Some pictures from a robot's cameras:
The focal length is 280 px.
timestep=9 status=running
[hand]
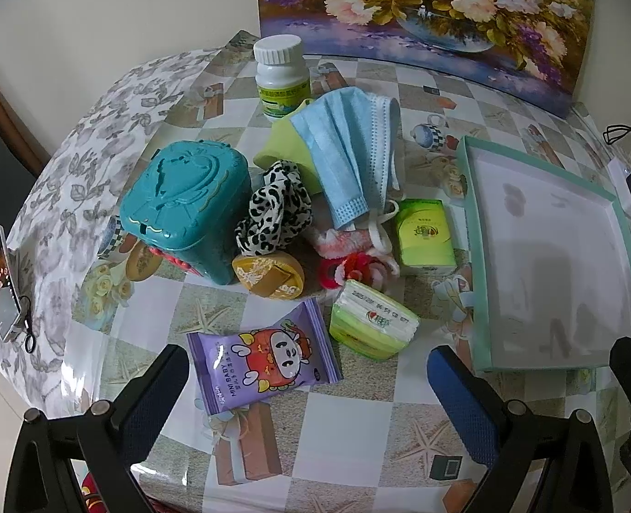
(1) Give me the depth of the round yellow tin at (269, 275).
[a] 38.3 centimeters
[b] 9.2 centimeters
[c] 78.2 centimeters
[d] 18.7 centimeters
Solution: d
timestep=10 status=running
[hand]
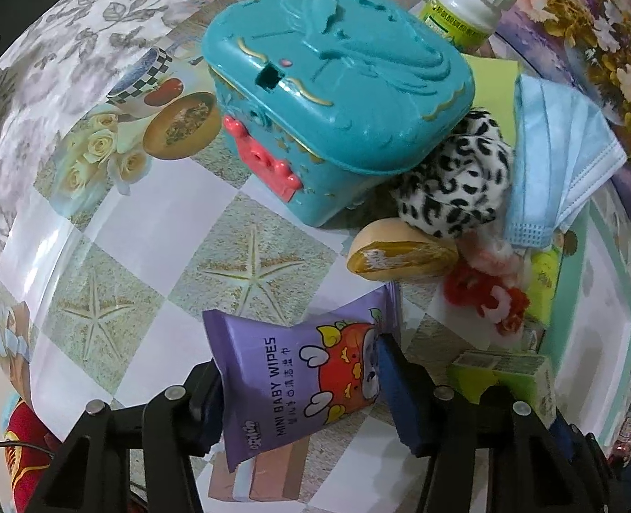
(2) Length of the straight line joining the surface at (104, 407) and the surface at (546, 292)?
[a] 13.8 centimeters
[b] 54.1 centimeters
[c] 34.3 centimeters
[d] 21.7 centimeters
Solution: d
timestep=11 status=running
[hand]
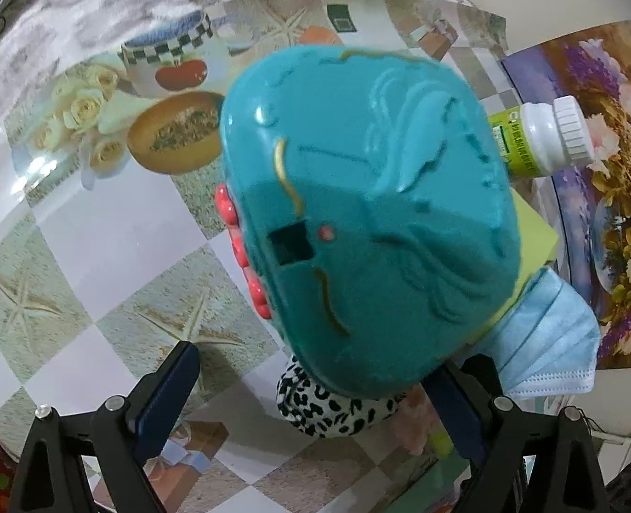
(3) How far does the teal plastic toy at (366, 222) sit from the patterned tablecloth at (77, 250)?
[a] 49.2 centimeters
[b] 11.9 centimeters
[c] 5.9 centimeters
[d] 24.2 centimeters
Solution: b
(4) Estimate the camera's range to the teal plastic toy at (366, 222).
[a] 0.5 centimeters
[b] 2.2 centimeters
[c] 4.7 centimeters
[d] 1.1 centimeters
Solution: c
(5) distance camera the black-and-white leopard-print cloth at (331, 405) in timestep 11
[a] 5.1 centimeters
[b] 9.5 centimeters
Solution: b
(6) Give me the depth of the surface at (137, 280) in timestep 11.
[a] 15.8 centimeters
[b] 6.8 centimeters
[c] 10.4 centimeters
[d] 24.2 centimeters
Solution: c
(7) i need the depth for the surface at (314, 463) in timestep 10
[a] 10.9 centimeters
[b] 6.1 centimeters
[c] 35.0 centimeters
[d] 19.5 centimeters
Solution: a
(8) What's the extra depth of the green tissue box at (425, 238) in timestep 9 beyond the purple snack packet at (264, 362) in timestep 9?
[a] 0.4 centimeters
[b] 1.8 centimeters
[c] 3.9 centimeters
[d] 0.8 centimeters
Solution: c
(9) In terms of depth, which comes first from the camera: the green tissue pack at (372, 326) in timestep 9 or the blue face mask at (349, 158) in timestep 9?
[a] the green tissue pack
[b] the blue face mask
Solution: a
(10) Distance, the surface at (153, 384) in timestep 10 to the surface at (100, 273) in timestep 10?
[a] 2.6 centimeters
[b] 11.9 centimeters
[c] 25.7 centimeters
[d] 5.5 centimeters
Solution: d
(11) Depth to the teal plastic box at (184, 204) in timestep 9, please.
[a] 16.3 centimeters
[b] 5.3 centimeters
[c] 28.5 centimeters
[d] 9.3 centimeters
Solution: a
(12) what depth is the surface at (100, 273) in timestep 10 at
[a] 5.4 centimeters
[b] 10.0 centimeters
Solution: b
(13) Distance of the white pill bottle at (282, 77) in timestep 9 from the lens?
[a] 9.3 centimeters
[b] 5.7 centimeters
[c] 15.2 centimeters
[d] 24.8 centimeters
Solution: d
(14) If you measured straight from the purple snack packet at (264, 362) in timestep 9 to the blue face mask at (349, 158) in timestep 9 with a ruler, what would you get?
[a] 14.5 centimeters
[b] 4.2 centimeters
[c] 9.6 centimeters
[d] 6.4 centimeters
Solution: a
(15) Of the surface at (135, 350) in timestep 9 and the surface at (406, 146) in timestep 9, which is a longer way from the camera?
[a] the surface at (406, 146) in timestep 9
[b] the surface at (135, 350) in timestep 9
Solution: a
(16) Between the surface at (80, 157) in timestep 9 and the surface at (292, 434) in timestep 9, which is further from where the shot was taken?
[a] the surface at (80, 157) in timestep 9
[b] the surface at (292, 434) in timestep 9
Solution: a
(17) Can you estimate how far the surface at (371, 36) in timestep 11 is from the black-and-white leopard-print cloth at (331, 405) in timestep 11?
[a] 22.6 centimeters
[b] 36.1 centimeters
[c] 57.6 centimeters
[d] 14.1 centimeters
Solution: a
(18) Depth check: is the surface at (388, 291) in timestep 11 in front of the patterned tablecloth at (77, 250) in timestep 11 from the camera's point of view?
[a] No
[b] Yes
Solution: b
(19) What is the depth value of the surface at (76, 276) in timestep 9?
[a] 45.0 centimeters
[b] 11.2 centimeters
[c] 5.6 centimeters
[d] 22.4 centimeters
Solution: d
